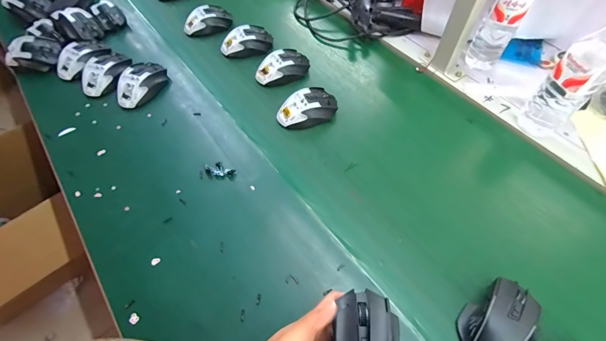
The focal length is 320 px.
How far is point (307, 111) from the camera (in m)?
0.58
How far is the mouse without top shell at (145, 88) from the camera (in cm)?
62.8
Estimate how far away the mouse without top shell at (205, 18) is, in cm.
76.1
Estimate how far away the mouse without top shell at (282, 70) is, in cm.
66.2
